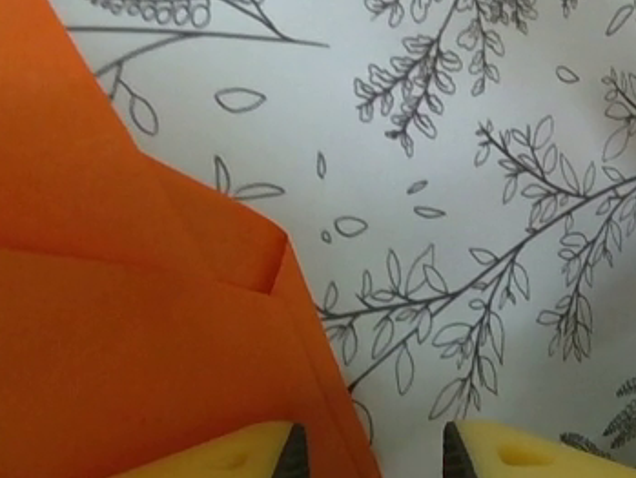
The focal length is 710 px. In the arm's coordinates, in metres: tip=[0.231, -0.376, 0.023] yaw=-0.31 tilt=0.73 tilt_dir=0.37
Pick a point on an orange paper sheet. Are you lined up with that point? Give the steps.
Orange paper sheet: pixel (24, 312)
Spot straight below the gripper: (348, 436)
Gap right in the picture ≈ -0.042 m
Gap up in the picture ≈ 0.022 m
Picture right, in the arm's axes = (cos(yaw), sin(yaw)) = (cos(-0.31), sin(-0.31)) = (0.952, -0.305)
Picture up, in the arm's axes = (-sin(yaw), cos(yaw)) = (0.305, 0.952)
Move = gap right × picture right + gap up × picture up = -0.042 × (0.952, -0.305) + 0.022 × (0.305, 0.952) = (-0.033, 0.034) m
Target = tip + move = (0.231, -0.376) + (-0.033, 0.034) = (0.198, -0.342) m
Length of the move = √((-0.033)² + 0.034²) = 0.047 m
Lined up (within 0.02 m)? 0.047 ≥ 0.02, so no
